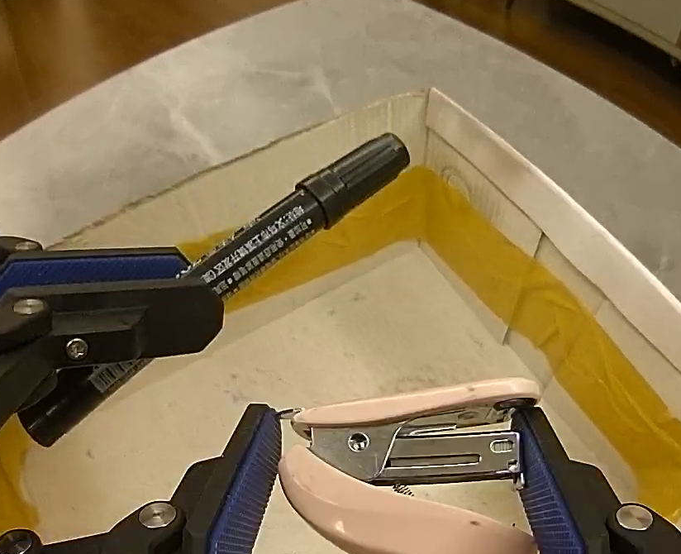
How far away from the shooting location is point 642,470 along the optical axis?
20.3 centimetres

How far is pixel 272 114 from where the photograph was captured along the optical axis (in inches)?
17.49

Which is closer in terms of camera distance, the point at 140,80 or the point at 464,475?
the point at 464,475

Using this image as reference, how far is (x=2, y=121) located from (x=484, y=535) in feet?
6.226

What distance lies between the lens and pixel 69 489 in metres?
0.248

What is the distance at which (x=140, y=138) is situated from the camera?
0.442m

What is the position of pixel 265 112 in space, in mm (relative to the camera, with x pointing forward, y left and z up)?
(449, 70, 151)

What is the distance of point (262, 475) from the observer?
0.339ft

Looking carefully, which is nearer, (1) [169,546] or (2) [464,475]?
(1) [169,546]

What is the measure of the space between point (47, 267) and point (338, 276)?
21.4 cm

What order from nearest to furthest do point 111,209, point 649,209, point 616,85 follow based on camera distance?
point 649,209 → point 111,209 → point 616,85

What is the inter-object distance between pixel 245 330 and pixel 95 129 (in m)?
0.309

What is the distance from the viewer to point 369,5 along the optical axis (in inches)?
23.09

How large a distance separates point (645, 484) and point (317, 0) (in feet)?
2.113

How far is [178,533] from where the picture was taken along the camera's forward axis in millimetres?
74

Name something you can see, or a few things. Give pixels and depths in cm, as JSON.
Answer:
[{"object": "box floor", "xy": [364, 332], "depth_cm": 29.9}, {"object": "pink stapler", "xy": [411, 538], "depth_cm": 9.2}]

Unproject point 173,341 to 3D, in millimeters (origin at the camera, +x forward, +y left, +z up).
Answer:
(117, 40, -15)

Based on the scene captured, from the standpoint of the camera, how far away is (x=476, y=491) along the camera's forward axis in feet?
0.774
